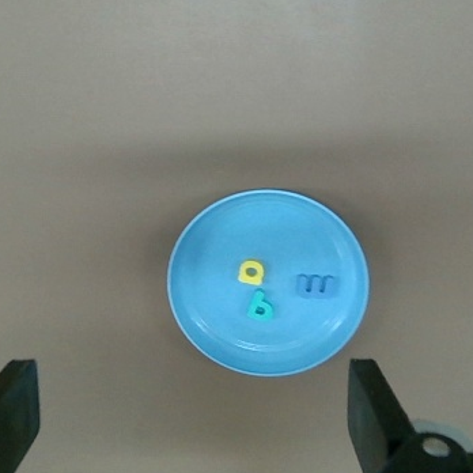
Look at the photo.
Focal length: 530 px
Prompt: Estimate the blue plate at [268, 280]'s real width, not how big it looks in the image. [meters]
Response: Looks like 0.197 meters.

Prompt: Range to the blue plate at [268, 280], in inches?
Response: Its depth is about 21.1 inches.

